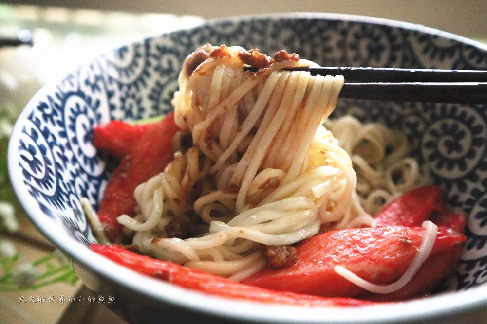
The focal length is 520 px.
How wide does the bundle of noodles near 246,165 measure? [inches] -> about 3.1 in
